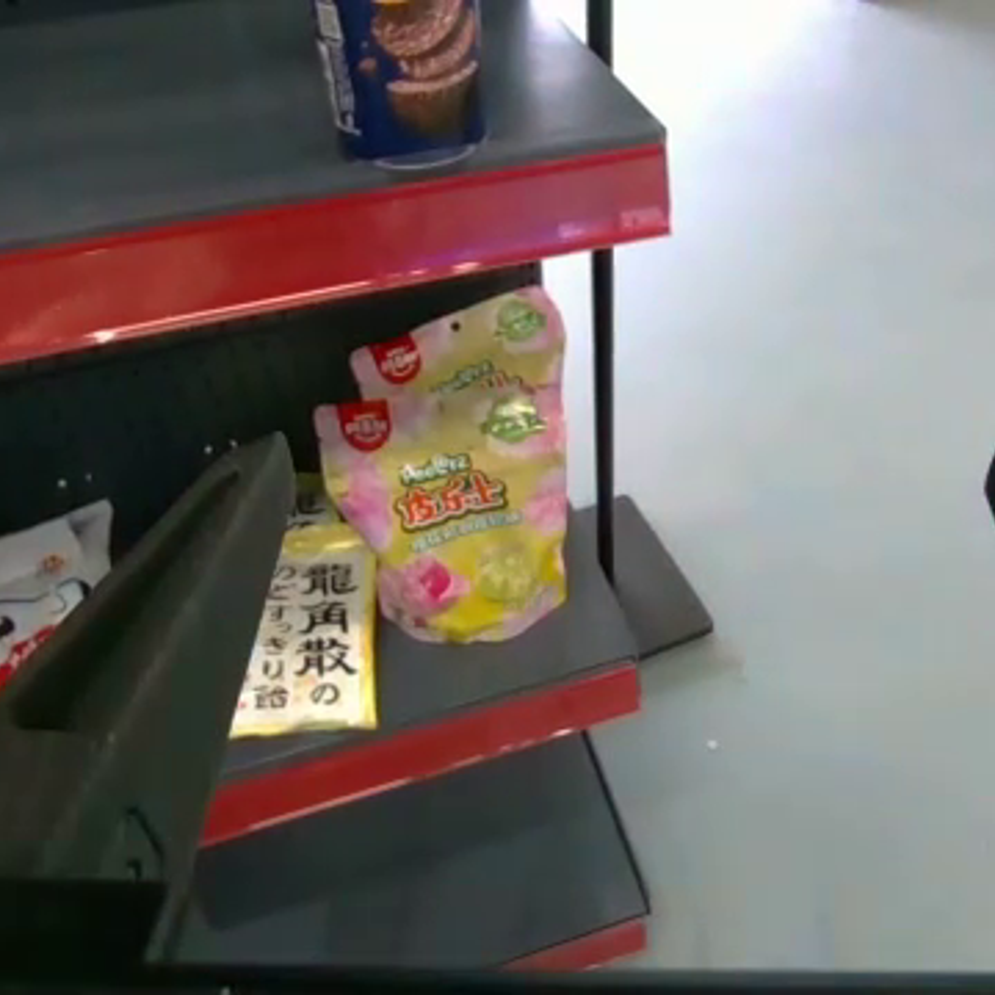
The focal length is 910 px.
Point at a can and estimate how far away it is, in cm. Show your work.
Location: (399, 45)
Endpoints: (330, 84), (479, 84)
Apparent size = 479 - 330 = 149 px
True size ≈ 6.0 cm
Depth = focal length · true size / apparent size = 910 · 6.0 / 149 = 36.6 cm
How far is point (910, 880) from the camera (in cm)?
110.3
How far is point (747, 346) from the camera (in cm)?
176.6
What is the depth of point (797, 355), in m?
1.759
